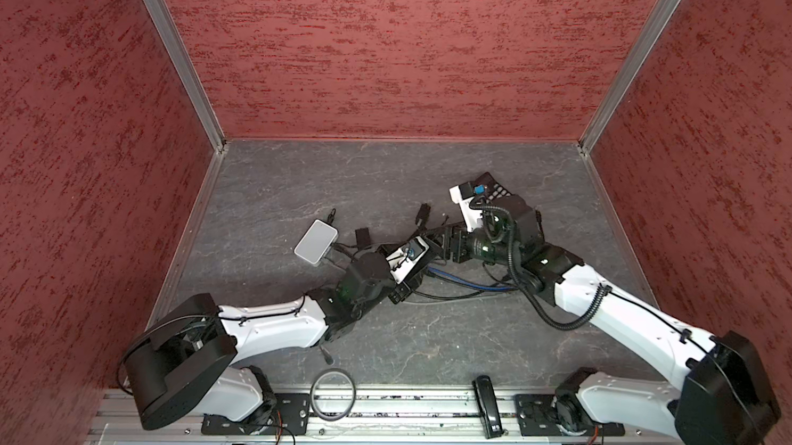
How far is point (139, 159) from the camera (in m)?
0.877
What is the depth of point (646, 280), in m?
1.001
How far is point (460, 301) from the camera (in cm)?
91.0
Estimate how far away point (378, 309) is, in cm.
89.4
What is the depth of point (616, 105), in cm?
113.5
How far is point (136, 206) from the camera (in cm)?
87.2
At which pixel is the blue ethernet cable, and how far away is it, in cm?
(443, 274), 94.7 cm
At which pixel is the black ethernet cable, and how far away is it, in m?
(338, 245), 0.980 m
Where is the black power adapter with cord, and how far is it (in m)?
(362, 235), 1.007 m
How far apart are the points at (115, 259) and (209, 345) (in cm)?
50.6
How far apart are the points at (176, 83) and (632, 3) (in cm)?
118.0
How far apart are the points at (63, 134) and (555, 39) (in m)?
1.093
